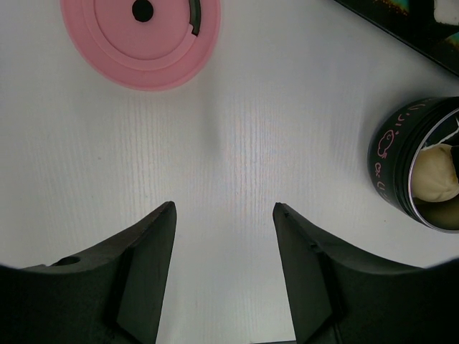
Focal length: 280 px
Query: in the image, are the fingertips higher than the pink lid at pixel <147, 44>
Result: no
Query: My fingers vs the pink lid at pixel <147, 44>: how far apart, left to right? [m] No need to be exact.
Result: left by 0.07m
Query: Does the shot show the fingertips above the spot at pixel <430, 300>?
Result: yes
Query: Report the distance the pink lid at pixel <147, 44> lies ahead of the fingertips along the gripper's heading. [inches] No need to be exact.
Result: 6in
